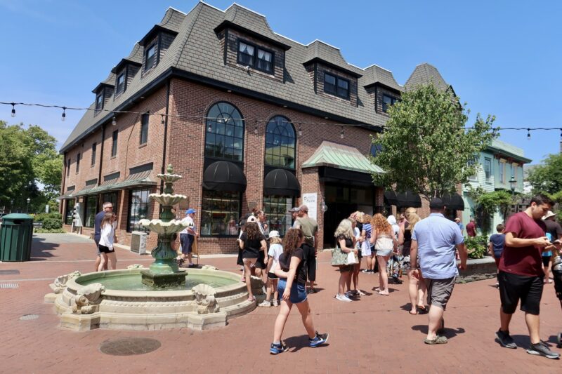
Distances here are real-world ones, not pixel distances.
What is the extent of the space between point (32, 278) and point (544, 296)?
12.2 metres

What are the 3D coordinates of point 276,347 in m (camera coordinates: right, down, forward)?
(-0.05, 1.88, 4.17)

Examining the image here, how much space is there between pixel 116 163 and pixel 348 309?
16361mm

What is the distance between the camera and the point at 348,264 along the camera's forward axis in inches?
268

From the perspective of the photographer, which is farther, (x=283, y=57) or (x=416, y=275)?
(x=283, y=57)

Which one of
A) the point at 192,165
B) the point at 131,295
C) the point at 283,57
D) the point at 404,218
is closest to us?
the point at 131,295

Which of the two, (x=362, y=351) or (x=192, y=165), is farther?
(x=192, y=165)

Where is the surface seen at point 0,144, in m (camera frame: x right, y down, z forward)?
(-30.10, -4.52, 38.19)

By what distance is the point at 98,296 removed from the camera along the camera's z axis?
5.22 metres

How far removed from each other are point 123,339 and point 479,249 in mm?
10647

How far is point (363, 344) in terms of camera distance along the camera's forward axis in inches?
182

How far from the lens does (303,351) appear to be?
14.2 feet

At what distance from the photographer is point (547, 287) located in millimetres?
9656

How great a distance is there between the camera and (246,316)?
580cm

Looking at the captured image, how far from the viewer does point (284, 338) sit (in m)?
4.82

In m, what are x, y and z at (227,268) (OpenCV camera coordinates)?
(-1.65, 2.51, 10.95)

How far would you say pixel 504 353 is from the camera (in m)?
4.34

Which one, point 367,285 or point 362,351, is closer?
point 362,351

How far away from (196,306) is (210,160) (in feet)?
33.1

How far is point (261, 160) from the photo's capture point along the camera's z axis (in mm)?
16266

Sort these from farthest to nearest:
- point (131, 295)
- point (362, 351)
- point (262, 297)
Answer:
point (262, 297)
point (131, 295)
point (362, 351)

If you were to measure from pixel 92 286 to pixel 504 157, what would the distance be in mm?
32912

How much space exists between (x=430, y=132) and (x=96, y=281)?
10726mm
